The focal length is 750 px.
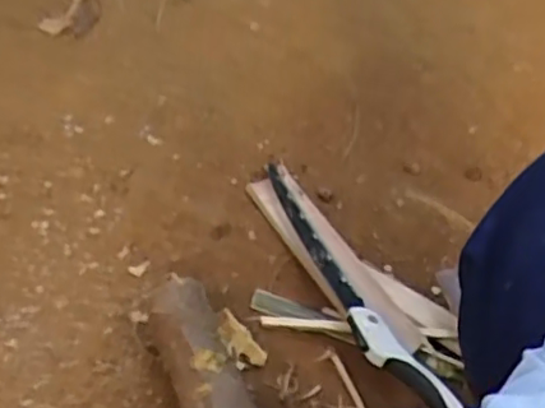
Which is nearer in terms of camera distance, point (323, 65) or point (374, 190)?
point (374, 190)

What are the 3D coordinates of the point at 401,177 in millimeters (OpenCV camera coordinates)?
(213, -43, 1241)

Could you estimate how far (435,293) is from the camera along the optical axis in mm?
1060

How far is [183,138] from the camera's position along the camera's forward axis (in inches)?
47.21

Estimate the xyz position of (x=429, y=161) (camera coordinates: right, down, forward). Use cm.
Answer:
(27.6, -7.5, 131.8)

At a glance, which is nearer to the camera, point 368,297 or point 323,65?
point 368,297

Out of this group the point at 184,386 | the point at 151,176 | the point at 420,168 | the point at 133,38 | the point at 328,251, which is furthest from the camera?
the point at 133,38

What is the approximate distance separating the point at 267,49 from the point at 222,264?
0.59 metres

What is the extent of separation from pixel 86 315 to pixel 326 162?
0.49 metres

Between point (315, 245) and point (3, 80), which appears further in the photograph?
point (3, 80)

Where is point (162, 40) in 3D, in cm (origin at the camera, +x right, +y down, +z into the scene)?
(-20.0, -29.9, 138.3)

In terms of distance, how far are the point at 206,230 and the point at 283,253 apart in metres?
0.11

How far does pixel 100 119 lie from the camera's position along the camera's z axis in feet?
4.00

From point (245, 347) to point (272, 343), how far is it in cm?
4.8

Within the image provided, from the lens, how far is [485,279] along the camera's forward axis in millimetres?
488

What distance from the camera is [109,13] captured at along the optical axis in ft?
4.71

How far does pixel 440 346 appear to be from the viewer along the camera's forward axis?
94.9 centimetres

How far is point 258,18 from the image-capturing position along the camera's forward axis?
153.6cm

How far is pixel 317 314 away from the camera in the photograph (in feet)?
3.20

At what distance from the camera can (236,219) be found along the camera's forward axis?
1.08m

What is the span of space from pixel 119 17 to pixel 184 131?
13.83 inches

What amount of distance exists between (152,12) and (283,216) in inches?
23.92

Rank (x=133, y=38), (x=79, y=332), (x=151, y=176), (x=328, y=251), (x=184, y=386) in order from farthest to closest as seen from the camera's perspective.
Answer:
(x=133, y=38), (x=151, y=176), (x=328, y=251), (x=79, y=332), (x=184, y=386)
